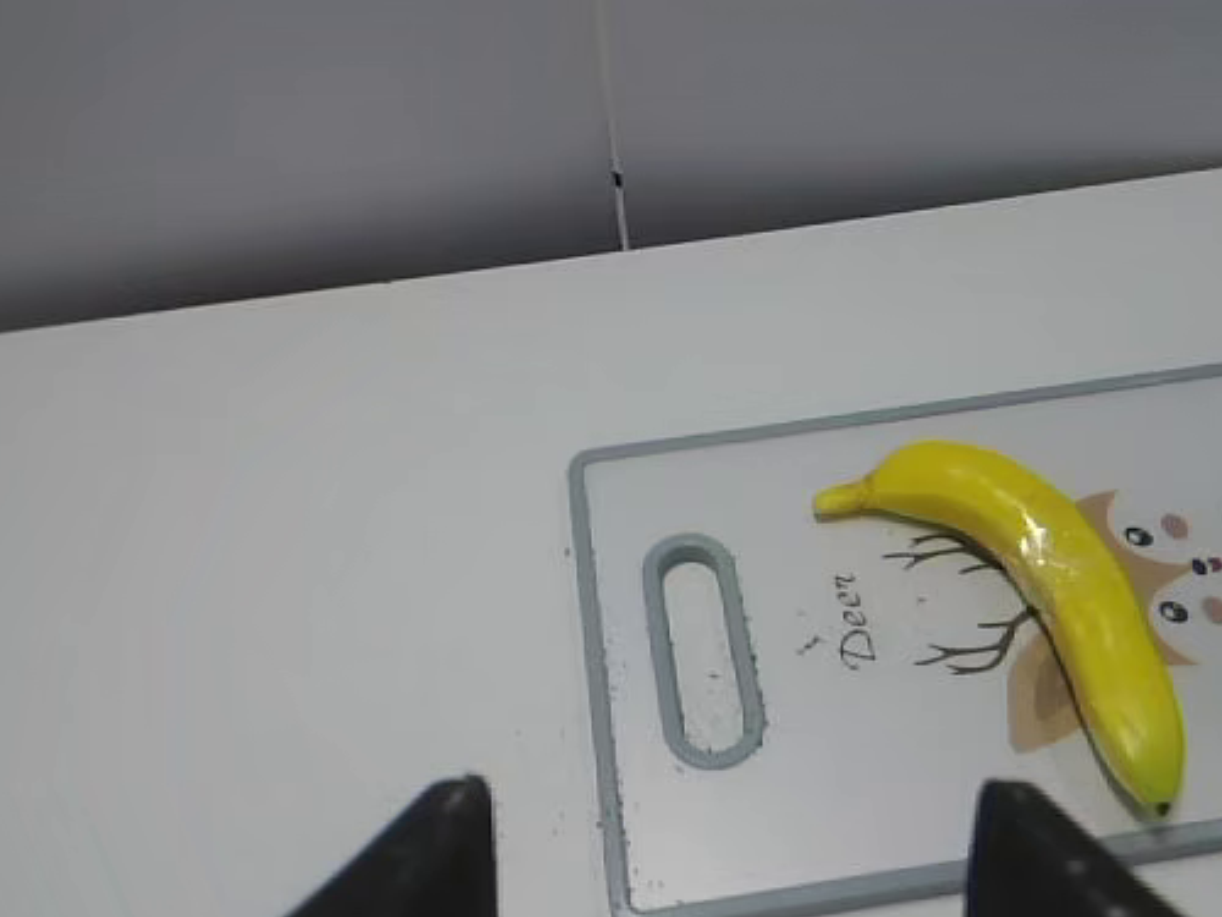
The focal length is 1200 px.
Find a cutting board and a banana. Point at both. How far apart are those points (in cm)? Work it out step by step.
Cutting board: at (810, 690), depth ≈ 48.0 cm
Banana: at (983, 495), depth ≈ 49.1 cm
Gap across the image ≈ 10.7 cm
Depth gap = 49.1 - 48.0 = 1.1 cm
Total distance = sqrt(gap across the image^2 + depth gap^2) = sqrt(10.7^2 + 1.1^2) = 10.8 cm
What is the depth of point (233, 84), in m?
0.59
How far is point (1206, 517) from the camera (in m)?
0.51
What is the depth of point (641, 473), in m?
0.56
